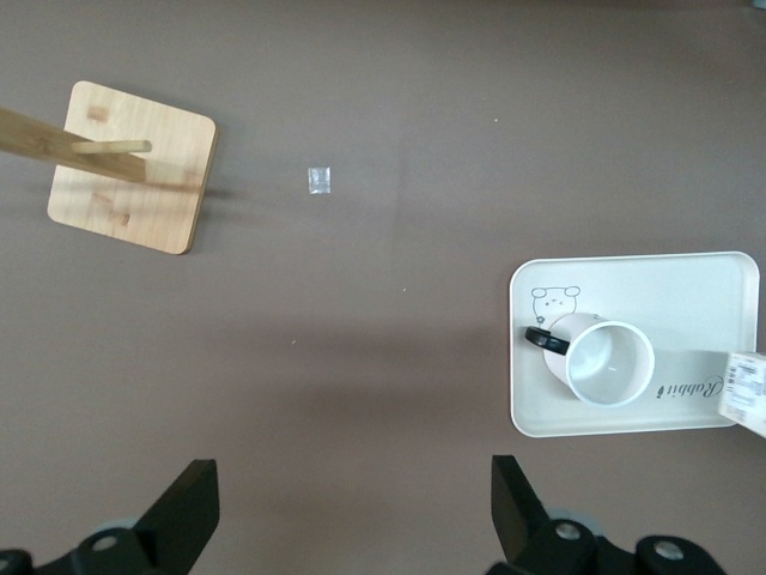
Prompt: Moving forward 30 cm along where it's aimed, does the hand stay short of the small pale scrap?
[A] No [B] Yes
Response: [B]

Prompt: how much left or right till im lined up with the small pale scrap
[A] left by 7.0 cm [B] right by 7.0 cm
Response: [A]

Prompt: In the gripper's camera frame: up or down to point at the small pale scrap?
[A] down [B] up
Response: [B]

